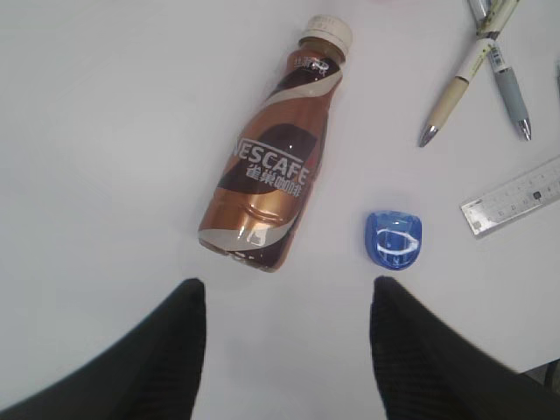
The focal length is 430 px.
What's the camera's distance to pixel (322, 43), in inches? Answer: 10.7 inches.
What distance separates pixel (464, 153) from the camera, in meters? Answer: 0.324 meters.
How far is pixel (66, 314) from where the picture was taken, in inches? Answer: 11.4 inches.
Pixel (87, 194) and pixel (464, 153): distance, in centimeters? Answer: 27.2 centimeters.
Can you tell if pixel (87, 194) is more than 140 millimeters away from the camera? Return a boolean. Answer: True
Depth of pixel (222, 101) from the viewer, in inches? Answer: 12.0 inches.
